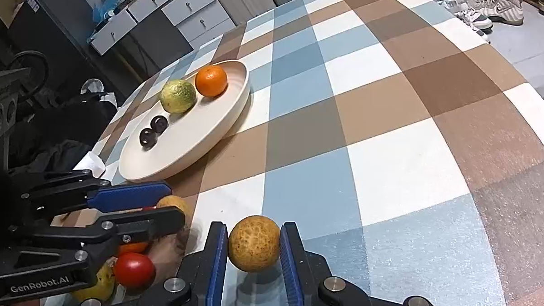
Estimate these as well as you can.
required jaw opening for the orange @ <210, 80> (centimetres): 4.6
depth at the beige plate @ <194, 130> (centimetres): 35.6
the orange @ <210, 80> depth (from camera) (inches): 14.4
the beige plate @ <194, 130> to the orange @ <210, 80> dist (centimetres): 7.2
